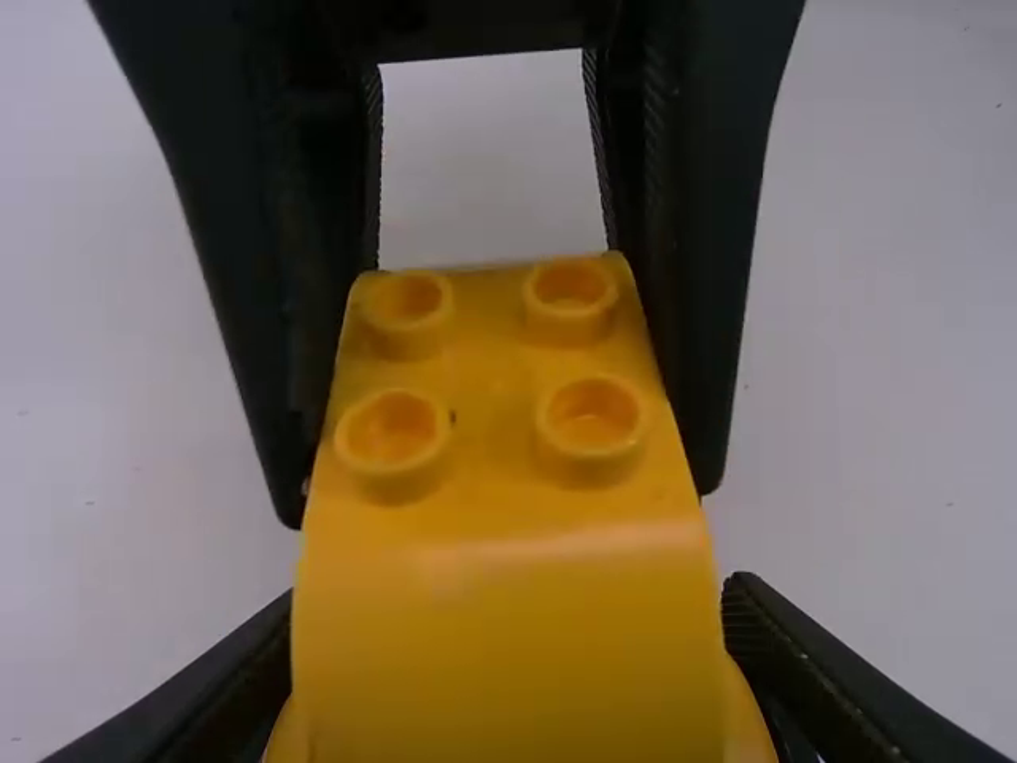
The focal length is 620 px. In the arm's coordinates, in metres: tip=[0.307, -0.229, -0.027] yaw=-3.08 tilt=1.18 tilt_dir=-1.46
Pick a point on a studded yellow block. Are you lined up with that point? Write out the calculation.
Studded yellow block: at (506, 595)
Going straight down, the gripper lands at: (525, 612)
Gap right in the picture ≈ 0.003 m
Gap up in the picture ≈ -0.017 m, ignoring height (the point only appears above the landing spot because of the viewpoint)
Picture right, in the arm's axes = (cos(yaw), sin(yaw)) = (cos(-3.08), sin(-3.08)) = (-0.998, -0.062)
Picture up, in the arm's axes = (-sin(yaw), cos(yaw)) = (0.062, -0.998)
Move = gap right * picture right + gap up * picture up = 0.003 * (-0.998, -0.062) + (-0.017) * (0.062, -0.998) = (-0.004, 0.017) m
New position = tip + move = (0.307, -0.229) + (-0.004, 0.017) = (0.303, -0.212) m
Distance to move = sqrt((-0.004)^2 + 0.017^2) = 0.017 m
Lined up (within 0.02 m)? 0.017 < 0.02, so yes
